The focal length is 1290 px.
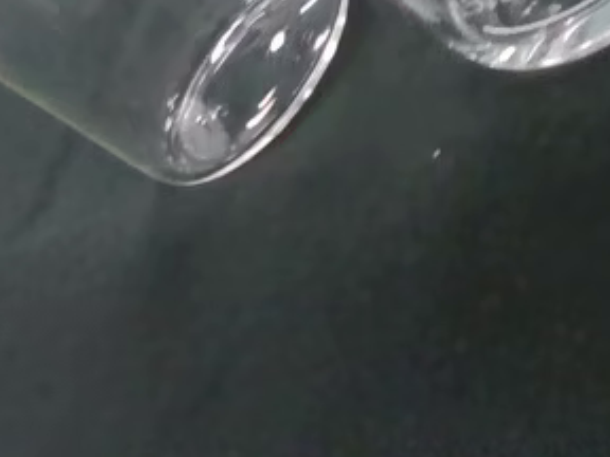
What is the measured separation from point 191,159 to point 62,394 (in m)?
0.06

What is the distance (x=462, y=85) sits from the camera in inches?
8.44

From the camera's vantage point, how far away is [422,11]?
20.0cm

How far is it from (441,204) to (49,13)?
10.9 centimetres

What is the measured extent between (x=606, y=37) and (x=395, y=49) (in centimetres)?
5.5

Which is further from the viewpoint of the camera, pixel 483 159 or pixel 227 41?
pixel 227 41

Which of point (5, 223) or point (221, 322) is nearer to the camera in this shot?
point (221, 322)

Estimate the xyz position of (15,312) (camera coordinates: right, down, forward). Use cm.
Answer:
(-6.9, 2.0, 30.8)

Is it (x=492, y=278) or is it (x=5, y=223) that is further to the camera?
(x=5, y=223)

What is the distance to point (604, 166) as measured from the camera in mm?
179

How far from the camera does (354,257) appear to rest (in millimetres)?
213

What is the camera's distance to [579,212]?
7.01 inches

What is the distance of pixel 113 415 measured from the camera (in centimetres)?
24.7

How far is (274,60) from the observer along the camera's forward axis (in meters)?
0.27

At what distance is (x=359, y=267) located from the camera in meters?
0.21

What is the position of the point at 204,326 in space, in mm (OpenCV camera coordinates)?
(-18, 18, 238)

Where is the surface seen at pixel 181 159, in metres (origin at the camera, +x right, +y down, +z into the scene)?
(-0.027, -0.015, 0.276)

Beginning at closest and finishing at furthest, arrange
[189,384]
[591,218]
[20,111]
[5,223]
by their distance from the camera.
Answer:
[591,218], [189,384], [5,223], [20,111]

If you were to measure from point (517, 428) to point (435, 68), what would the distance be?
0.08 metres

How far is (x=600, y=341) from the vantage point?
164 mm

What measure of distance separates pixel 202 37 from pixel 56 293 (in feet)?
0.22

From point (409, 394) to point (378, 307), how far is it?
0.02m

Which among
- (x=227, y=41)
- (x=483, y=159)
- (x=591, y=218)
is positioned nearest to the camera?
(x=591, y=218)
